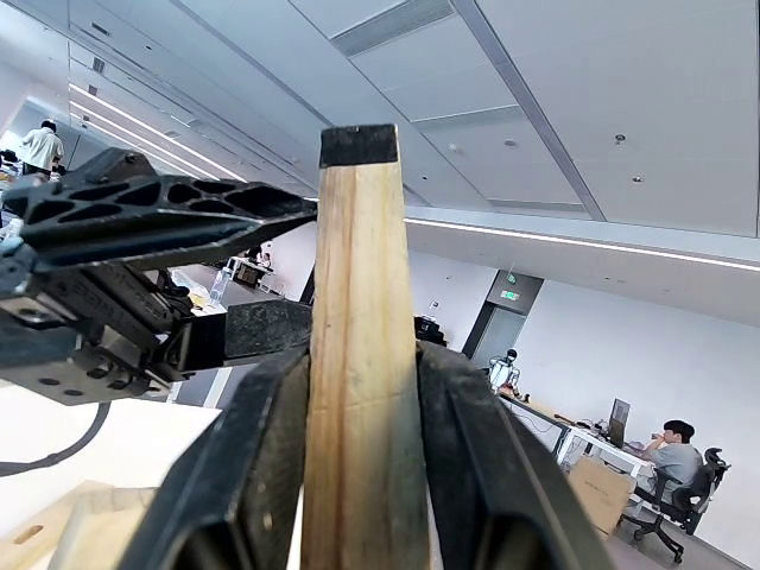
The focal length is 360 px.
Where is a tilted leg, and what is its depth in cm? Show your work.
Position in the image: (360, 261)
Edges: (310, 347), (416, 347)
Span in the image = 416 - 310 = 106 px
Physical span ~ 2.6 cm
Distance = focal length * physical span / span in the image = 360 * 2.6 / 106 = 8.8 cm
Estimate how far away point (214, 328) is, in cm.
16.9
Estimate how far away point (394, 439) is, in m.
0.08
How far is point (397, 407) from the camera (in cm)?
8.1
